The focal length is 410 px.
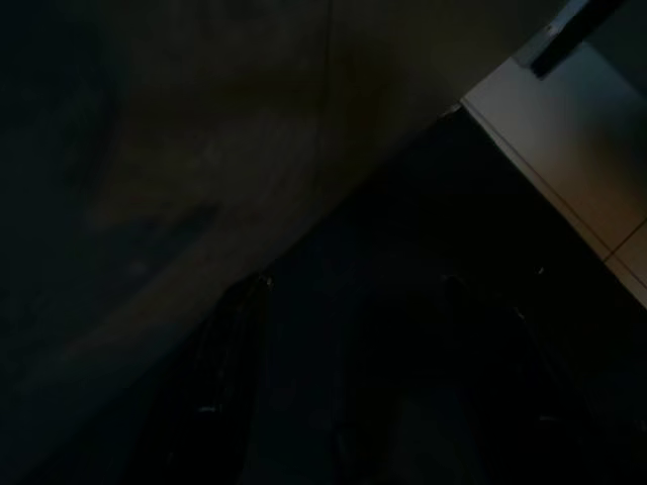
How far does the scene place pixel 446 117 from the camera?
82.2 centimetres

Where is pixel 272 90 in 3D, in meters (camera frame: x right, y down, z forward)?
(-0.024, -0.069, 0.187)

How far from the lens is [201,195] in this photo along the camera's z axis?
0.742ft

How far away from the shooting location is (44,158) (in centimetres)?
12.0

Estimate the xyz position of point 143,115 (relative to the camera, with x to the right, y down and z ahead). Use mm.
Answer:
(-61, -42, 137)

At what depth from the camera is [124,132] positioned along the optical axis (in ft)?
0.45

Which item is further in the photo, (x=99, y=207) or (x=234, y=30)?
(x=99, y=207)

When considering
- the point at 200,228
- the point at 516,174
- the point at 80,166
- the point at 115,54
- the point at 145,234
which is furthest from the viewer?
the point at 516,174

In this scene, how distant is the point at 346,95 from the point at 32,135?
0.19 meters

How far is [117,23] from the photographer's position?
102 millimetres

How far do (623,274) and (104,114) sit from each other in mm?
928

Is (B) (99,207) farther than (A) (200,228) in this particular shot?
No

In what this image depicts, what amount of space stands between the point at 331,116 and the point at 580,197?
2.427ft

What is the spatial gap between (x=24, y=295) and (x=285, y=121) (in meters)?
0.15

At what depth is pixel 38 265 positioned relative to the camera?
164 millimetres

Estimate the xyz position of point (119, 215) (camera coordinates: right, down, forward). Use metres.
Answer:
(-0.090, -0.012, 0.179)

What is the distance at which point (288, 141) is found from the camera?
0.844ft

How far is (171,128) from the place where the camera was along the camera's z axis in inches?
6.03

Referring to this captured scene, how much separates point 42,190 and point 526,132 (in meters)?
0.88

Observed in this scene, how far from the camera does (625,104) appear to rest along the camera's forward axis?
2.808 ft

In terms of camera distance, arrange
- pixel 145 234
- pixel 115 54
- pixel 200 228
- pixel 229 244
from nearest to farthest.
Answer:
pixel 115 54 → pixel 145 234 → pixel 200 228 → pixel 229 244

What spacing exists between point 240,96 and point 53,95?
77 millimetres

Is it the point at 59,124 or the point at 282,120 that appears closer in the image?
the point at 59,124
